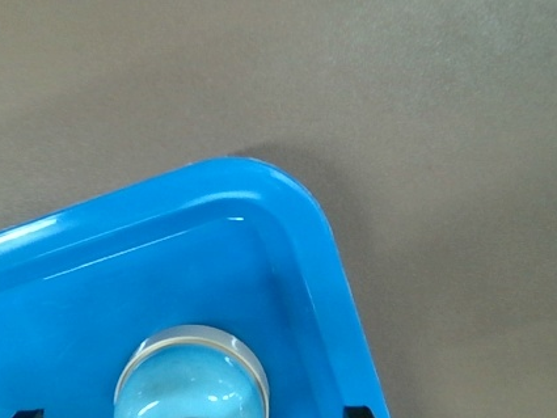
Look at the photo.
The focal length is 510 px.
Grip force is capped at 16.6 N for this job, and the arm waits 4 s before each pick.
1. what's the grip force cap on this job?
The grip force cap is 16.6 N.
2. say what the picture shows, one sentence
The corner of a blue tray on a brownish-grey surface, with a shiny, round, pale-rimmed light blue object in it.
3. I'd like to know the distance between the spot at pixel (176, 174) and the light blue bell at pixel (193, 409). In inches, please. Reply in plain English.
The straight-line distance between the spot at pixel (176, 174) and the light blue bell at pixel (193, 409) is 3.3 in.
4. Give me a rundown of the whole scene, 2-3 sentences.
A glossy blue tray with a rounded corner sits on a plain brownish-grey surface. Inside it, near the bottom edge of the frame, is a shiny round light blue object with a pale rim, partly cut off. Two small dark tips, likely the gripper's, show at the bottom edge.
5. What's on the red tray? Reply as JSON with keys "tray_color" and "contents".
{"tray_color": "blue, not red", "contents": "shiny round light blue object with a pale rim"}
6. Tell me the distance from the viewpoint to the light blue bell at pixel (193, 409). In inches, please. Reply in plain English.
The distance from the camera to the light blue bell at pixel (193, 409) is 6.9 in.
